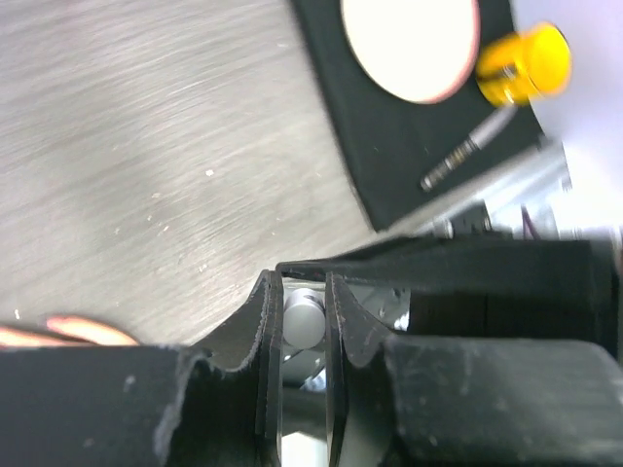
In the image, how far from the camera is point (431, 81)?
0.52 metres

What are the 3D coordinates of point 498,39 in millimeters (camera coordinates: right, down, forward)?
(281, -296, 570)

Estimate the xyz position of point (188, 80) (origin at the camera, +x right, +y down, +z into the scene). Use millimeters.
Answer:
(-133, -166, 406)

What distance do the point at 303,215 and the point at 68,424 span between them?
1.471 ft

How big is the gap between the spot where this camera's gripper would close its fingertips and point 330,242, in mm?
348

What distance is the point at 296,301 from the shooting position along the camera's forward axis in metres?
0.13

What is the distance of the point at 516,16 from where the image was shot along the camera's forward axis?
603 mm

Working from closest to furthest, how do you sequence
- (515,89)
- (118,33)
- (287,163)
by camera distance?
(118,33) → (287,163) → (515,89)

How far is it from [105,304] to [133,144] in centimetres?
16.8

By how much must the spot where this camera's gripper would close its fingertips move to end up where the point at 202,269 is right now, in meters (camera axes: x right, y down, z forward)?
(-0.121, 0.021, 0.284)

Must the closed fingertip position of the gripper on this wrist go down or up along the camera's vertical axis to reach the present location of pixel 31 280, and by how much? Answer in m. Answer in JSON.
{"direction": "down", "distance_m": 0.026}

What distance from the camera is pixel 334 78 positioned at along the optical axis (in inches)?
18.30

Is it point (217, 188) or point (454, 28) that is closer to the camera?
point (217, 188)

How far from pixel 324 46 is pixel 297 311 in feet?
1.36

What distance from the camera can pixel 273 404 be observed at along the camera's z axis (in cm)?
7.8

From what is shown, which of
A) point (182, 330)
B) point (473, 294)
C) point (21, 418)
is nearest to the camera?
point (21, 418)

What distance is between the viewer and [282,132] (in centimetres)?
45.5

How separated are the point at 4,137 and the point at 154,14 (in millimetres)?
187

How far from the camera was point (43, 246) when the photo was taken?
36.9cm

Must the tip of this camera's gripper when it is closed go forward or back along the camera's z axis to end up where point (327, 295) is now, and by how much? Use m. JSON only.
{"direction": "back", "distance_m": 0.031}

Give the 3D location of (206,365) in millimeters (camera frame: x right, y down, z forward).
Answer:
(-11, 14, 41)

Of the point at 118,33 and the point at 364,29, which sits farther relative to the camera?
the point at 364,29

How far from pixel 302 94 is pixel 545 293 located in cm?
39.5

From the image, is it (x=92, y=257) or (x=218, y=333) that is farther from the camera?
(x=92, y=257)

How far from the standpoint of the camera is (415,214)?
0.55 m

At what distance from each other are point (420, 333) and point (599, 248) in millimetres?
89

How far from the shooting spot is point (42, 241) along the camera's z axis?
36.8 centimetres
